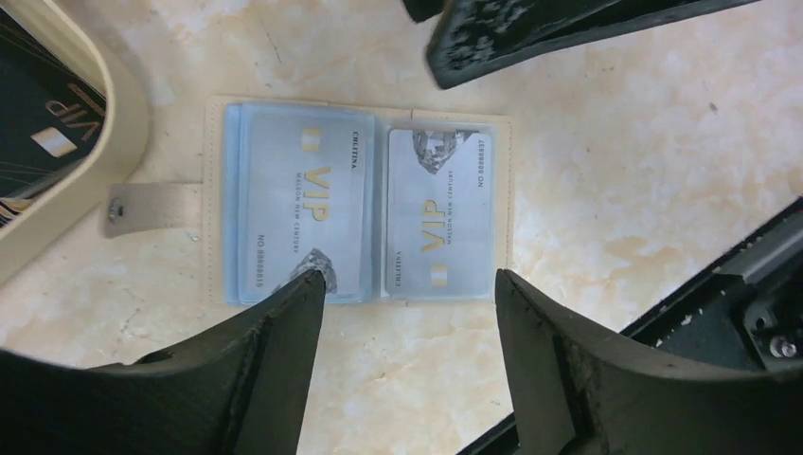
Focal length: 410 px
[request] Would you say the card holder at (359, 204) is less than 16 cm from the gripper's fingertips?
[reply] Yes
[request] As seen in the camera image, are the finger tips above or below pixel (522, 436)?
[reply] Above
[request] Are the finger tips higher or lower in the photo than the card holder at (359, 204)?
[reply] Lower
